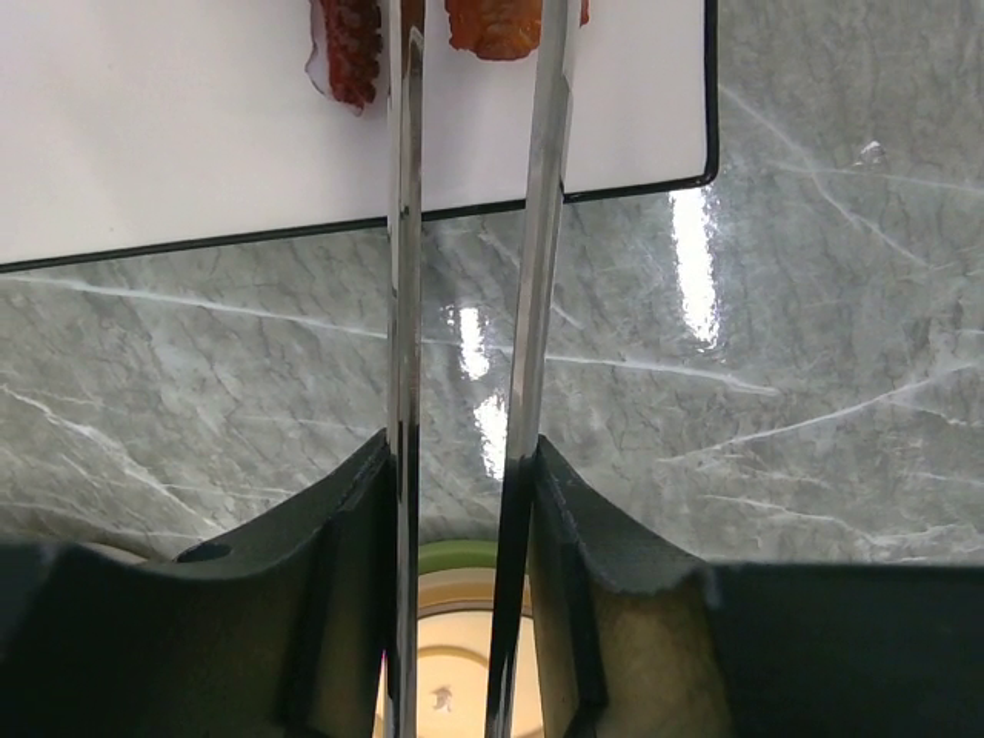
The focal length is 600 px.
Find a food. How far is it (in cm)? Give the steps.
Location: (494, 29)
Edge pixels: (451, 30), (540, 30)
Apparent span = 540 - 451 = 89 px
True span ≈ 2.2 cm
Depth = focal length × true span / apparent span = 600 × 2.2 / 89 = 14.8 cm
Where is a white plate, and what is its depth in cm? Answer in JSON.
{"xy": [165, 122], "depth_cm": 16.4}
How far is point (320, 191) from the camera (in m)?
0.171
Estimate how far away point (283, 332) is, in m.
0.208
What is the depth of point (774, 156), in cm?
18.1
